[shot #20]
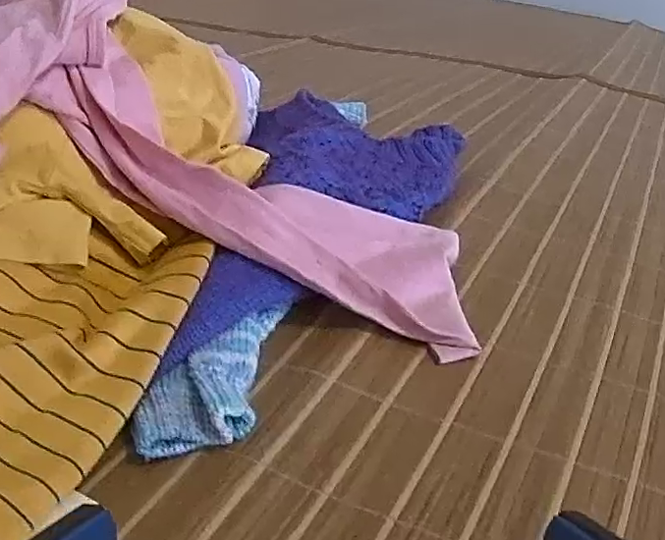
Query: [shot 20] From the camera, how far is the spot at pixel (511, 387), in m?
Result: 0.346
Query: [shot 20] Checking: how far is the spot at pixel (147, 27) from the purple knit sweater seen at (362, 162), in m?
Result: 0.167
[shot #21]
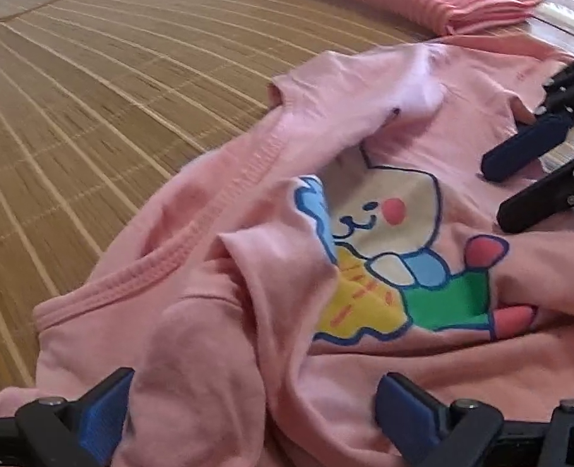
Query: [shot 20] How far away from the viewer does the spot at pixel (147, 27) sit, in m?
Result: 0.423
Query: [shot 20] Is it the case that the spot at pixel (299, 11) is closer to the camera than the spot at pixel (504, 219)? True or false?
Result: False
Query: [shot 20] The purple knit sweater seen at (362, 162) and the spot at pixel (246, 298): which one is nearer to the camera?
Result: spot at pixel (246, 298)
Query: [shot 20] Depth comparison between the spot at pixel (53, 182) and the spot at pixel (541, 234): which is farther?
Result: spot at pixel (541, 234)
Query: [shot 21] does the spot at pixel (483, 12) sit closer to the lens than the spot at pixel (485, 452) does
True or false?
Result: False
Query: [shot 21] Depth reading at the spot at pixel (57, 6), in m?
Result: 0.621
